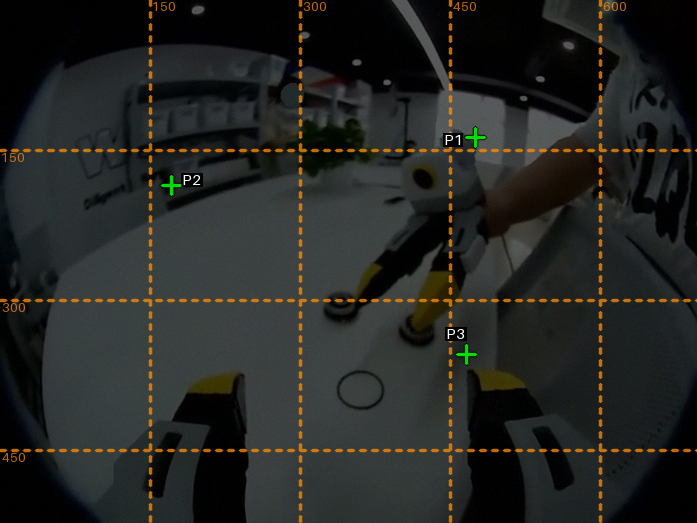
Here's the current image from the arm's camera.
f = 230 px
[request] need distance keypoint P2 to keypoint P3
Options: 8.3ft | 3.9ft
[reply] 8.3ft
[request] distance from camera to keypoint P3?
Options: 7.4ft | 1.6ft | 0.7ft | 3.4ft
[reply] 0.7ft
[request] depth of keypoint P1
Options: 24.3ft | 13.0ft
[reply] 13.0ft
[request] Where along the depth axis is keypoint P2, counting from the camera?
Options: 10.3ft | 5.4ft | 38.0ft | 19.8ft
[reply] 5.4ft
